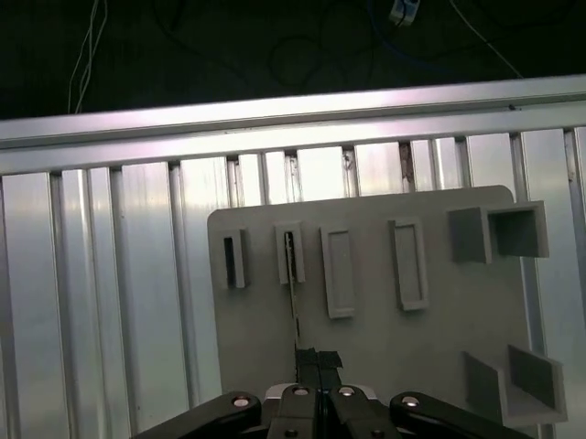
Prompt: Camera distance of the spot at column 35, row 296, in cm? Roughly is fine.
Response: around 24 cm

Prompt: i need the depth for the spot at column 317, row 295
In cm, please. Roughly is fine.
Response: around 24 cm

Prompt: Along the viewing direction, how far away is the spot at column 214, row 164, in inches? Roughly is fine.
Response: around 10 in

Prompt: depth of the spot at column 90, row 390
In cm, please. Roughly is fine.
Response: around 24 cm

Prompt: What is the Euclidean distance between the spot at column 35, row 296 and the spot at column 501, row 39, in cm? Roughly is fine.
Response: around 134 cm

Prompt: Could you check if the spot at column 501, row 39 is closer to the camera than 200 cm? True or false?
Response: true

